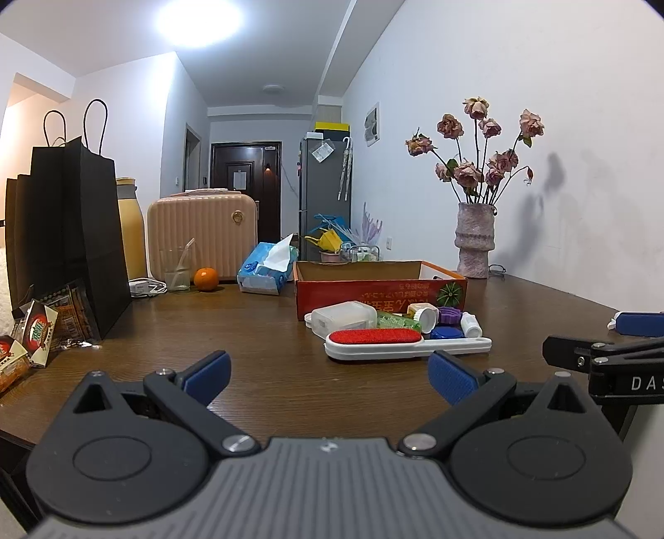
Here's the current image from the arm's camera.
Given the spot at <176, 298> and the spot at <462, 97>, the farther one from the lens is the spot at <462, 97>.
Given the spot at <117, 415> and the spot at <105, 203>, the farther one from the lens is the spot at <105, 203>.
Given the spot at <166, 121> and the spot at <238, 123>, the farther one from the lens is the spot at <238, 123>.
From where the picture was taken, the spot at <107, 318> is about 0.432 m away.
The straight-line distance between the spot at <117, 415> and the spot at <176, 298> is 0.655 m.
